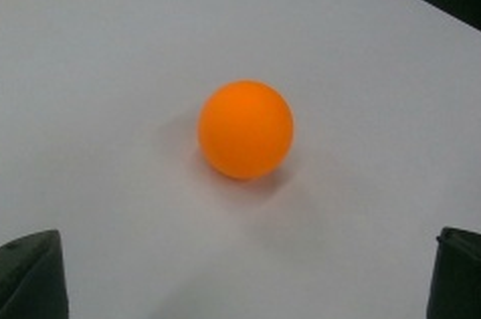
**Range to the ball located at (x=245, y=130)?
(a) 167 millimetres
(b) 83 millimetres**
a

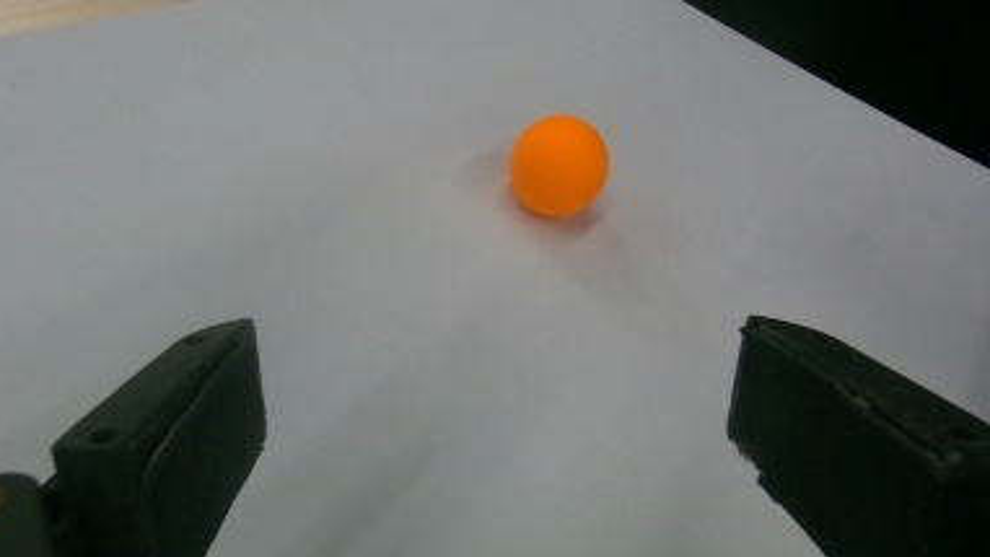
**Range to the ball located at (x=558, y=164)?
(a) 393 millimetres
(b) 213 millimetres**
b

